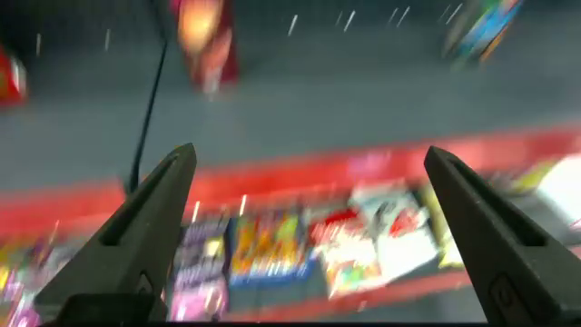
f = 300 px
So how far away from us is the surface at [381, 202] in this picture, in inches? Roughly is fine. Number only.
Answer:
27
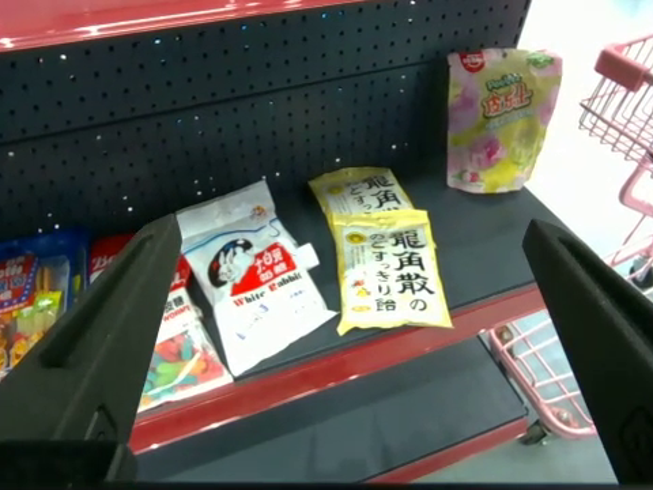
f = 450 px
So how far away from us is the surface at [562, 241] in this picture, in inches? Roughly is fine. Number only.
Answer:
5
